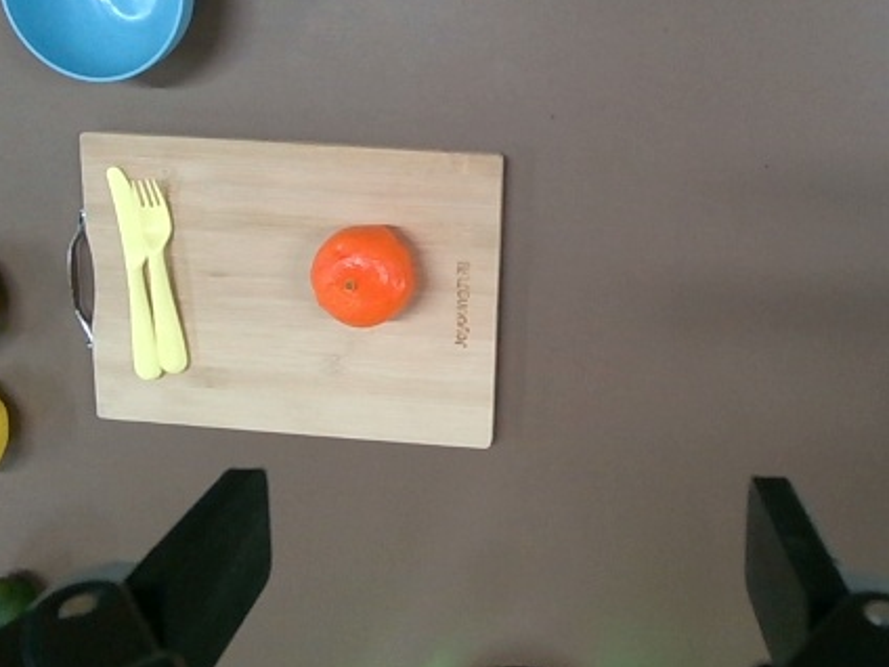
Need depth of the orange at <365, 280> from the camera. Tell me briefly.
Close to 57.9 cm.
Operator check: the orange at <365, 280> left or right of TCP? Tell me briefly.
Looks like left.
